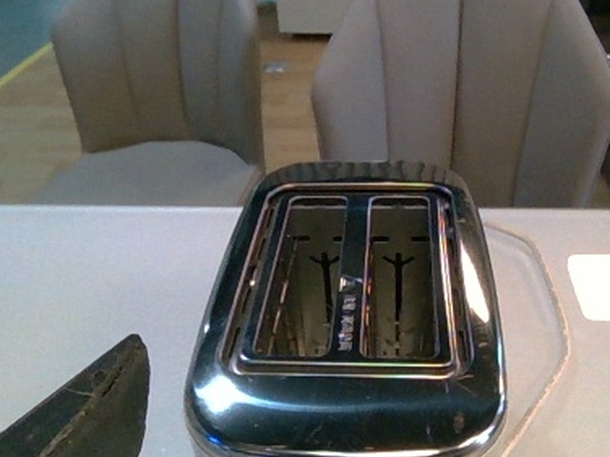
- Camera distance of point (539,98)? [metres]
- About 1.048 metres
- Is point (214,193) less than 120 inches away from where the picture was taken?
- Yes
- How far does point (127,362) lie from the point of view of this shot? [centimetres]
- About 9.4 centimetres
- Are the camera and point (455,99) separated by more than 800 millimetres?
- Yes
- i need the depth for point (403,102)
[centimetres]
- About 109.8 centimetres
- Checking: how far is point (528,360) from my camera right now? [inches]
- About 21.6 inches
